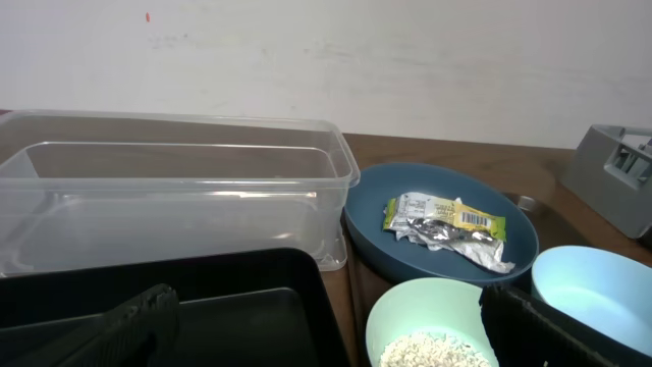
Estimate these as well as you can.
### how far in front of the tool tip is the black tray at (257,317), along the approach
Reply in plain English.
The forward distance from the fingertips along the approach axis to the black tray at (257,317) is 12.3cm.

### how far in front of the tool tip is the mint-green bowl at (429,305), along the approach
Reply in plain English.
The forward distance from the fingertips along the approach axis to the mint-green bowl is 12.4cm.

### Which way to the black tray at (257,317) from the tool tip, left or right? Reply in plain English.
Measured against the claw, the black tray at (257,317) lies left.

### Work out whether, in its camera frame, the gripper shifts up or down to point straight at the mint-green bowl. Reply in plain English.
In the wrist camera image, pointing straight at the mint-green bowl requires the gripper to move down.

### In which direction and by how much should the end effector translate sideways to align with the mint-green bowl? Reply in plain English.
The left-right offset of the mint-green bowl with respect to the end effector is 8.1cm to the right.

